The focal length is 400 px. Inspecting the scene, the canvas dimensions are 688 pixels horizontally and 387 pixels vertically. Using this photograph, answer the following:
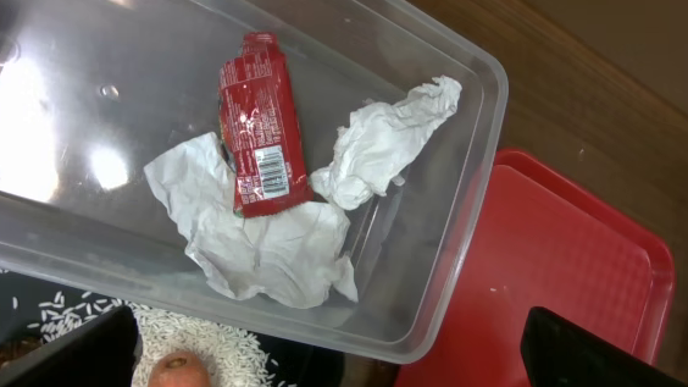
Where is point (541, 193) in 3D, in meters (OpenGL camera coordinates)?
(0.191, 0.000, -0.388)

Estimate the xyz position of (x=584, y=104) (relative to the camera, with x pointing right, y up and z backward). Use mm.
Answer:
(252, 93, -416)

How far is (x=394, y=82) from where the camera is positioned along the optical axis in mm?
310

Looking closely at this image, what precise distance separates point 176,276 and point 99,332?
0.186 m

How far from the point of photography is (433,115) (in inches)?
10.56

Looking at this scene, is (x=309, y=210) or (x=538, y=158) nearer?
(x=309, y=210)

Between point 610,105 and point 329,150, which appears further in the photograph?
point 610,105

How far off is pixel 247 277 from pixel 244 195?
0.050 meters

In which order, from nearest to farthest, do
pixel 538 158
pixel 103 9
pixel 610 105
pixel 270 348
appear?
pixel 103 9 → pixel 270 348 → pixel 538 158 → pixel 610 105

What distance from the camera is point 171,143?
0.259m

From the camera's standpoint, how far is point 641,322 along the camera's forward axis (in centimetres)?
44.6

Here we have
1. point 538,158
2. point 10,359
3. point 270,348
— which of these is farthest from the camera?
point 538,158

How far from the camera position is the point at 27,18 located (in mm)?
229

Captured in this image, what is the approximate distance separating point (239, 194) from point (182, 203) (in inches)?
1.42

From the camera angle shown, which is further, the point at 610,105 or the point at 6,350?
the point at 610,105

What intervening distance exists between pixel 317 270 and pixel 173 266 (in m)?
0.094

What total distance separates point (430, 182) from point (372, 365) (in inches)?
6.26

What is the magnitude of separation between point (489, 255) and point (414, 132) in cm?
15.5

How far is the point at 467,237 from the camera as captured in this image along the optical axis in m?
0.232

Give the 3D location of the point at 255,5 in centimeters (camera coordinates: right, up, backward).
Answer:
(-6.2, 13.2, -27.2)

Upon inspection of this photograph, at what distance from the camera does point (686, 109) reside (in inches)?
18.94

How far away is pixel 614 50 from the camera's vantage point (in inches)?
17.01

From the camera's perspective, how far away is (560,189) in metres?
0.390
